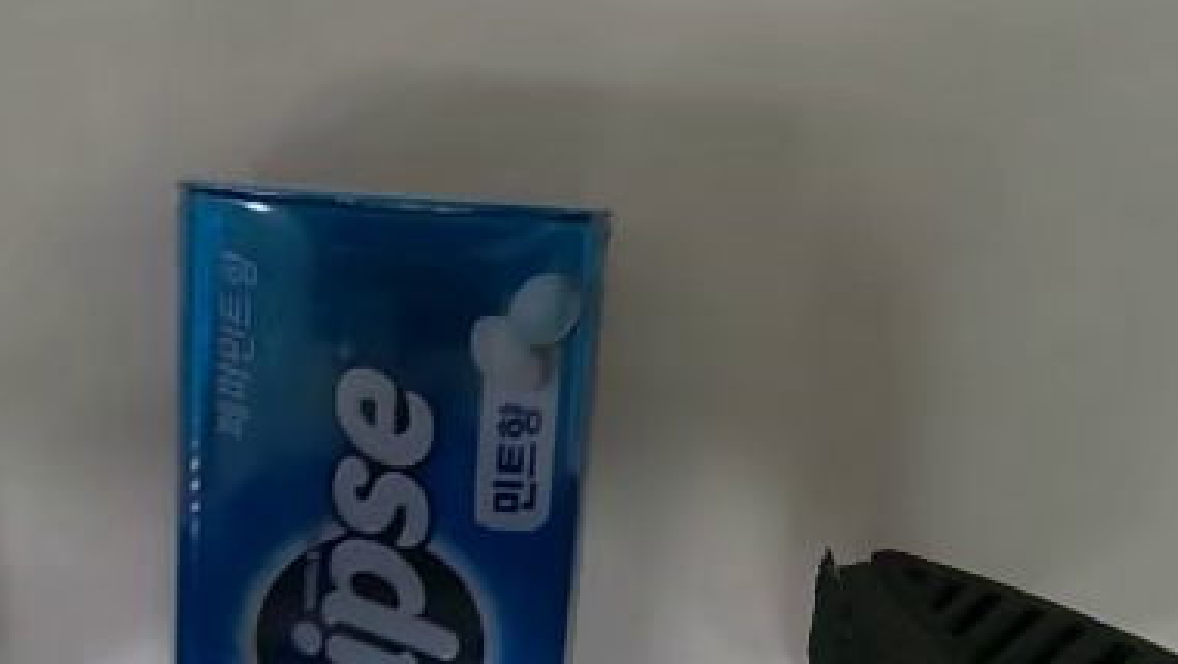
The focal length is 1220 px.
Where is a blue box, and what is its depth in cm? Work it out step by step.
Position in the image: (389, 352)
Edge pixels: (181, 569), (570, 595)
Size in the image = sqrt((570 - 181)**2 + (595 - 569)**2) = 390 px
Physical size ~ 3.5 cm
Depth = focal length * physical size / size in the image = 1220 * 3.5 / 390 = 10.9 cm
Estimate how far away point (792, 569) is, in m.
0.14
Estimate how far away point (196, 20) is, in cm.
12.2
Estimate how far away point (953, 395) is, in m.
0.13
